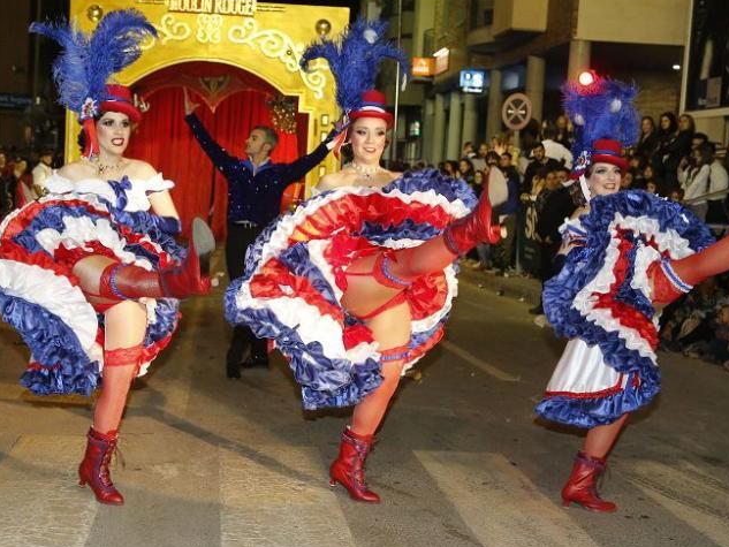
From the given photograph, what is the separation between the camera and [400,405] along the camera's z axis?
777 cm

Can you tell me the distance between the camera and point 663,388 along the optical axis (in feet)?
30.6

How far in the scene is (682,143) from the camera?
50.1 feet

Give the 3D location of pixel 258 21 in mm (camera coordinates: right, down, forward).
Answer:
(-1395, -3327, 14205)

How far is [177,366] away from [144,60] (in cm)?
658

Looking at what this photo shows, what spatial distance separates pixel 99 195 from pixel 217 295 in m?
8.76

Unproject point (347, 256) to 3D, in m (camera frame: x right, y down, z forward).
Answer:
(-0.08, -0.08, 5.19)

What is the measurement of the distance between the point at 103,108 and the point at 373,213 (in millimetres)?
1472

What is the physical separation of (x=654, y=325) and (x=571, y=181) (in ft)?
3.62

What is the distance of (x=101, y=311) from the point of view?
516cm

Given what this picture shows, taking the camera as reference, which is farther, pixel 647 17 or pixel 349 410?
pixel 647 17

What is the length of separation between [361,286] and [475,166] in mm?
14541

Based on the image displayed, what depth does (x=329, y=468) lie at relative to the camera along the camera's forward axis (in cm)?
592

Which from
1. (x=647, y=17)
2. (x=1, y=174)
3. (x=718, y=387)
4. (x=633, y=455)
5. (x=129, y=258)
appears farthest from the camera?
(x=647, y=17)

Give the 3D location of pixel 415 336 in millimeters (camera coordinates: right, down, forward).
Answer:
(262, 330, 5705)

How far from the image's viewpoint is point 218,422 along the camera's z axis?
690 centimetres

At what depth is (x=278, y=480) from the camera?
18.4 feet

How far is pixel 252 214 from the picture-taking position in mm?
8554

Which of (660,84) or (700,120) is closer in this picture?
(700,120)

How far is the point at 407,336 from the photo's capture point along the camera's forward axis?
18.0ft

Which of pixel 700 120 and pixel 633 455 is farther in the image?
pixel 700 120

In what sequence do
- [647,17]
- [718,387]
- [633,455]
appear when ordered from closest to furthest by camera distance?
1. [633,455]
2. [718,387]
3. [647,17]

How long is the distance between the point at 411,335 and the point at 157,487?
1506 millimetres
